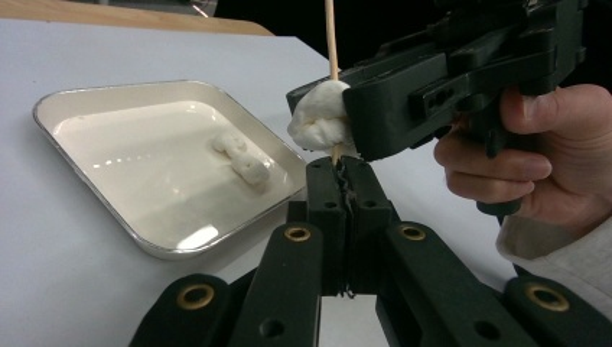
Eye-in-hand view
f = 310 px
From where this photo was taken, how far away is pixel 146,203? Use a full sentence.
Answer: The camera's distance to pixel 146,203 comes out to 7.7 in.
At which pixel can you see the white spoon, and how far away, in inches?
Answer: This photo doesn't show any white spoon.
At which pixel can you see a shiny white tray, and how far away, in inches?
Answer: 65,101, 8.2 in
